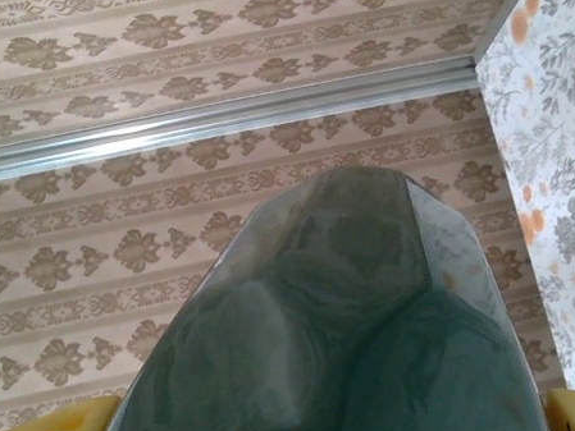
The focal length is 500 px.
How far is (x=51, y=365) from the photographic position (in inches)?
29.69

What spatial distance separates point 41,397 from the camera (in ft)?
2.44

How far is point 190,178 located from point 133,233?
0.397 ft

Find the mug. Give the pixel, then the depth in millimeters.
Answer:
[347,361], 67 millimeters

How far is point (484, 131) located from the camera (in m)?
0.80

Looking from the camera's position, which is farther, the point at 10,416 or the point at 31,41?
the point at 10,416

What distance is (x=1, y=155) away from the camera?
2.612 feet

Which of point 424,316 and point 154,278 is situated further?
point 154,278

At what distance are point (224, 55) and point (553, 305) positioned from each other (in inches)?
21.55

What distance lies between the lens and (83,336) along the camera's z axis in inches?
29.96

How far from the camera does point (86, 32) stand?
576 millimetres

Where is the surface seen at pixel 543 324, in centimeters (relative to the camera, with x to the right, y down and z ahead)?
(39.1, 16.6, 72.8)

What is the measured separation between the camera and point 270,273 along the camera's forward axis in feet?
0.27

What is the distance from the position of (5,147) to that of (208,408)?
33.19 inches

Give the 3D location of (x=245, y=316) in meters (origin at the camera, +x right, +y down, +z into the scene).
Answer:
(-0.006, 0.016, 0.077)

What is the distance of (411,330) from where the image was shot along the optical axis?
0.07 meters

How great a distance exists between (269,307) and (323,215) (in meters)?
0.03
